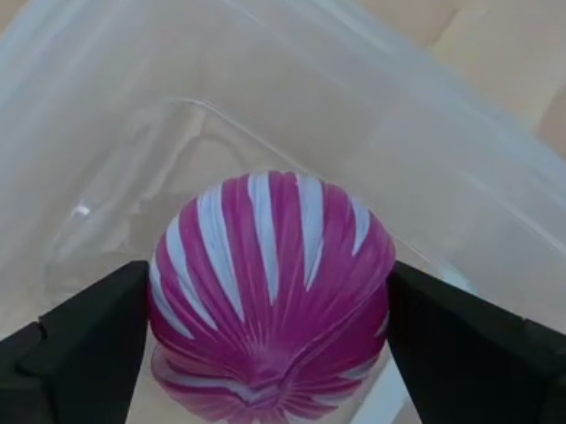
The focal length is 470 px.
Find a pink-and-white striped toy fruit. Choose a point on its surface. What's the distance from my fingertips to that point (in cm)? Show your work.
Where the fingertips would meet: at (270, 285), depth ≈ 11.0 cm
Pink-and-white striped toy fruit: at (272, 258), depth ≈ 8.9 cm
Ahead = object depth - fingertip depth = 8.9 - 11.0 = -2.1 cm
Right of the fingertips ≈ -0.1 cm
Down from the fingertips ≈ -0.9 cm
Straight-line distance = √(ahead² + right² + down²) = √((-2.1)² + (-0.1)² + (-0.9)²) = 2.3 cm
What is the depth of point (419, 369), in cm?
8.9
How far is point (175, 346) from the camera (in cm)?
9.2
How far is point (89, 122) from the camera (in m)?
0.142
